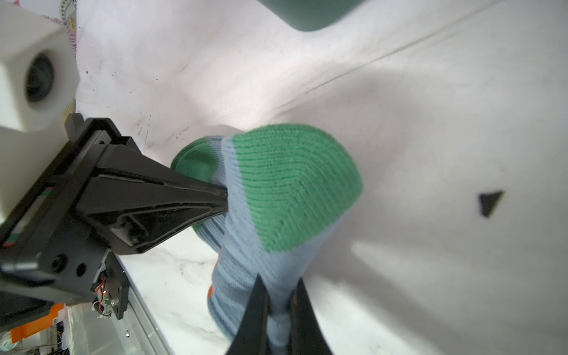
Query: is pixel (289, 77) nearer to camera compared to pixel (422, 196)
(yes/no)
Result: no
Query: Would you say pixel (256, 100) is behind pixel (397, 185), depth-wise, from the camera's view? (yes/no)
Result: yes
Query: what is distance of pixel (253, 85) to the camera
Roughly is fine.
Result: about 13 cm
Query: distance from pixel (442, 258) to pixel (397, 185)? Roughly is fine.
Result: about 3 cm
